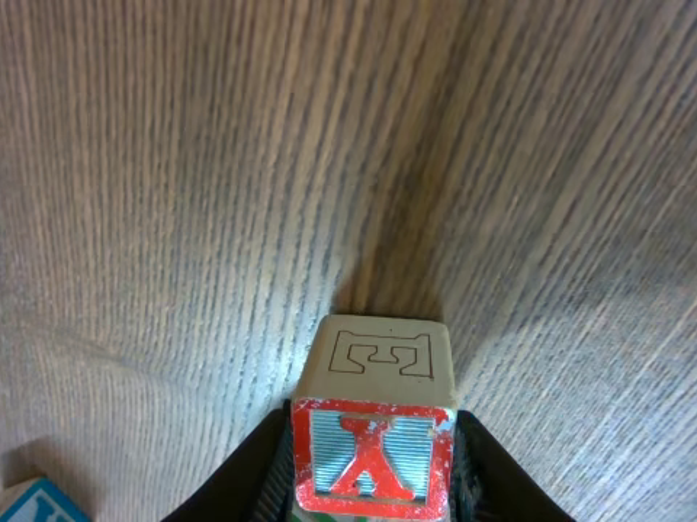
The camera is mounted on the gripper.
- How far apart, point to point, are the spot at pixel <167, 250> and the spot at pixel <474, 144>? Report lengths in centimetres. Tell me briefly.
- Around 8.0 centimetres.
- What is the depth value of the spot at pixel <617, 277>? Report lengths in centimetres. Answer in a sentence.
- That's 9.5 centimetres.
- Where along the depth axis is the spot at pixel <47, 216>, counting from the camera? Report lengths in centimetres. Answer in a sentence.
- Its depth is about 12.8 centimetres.
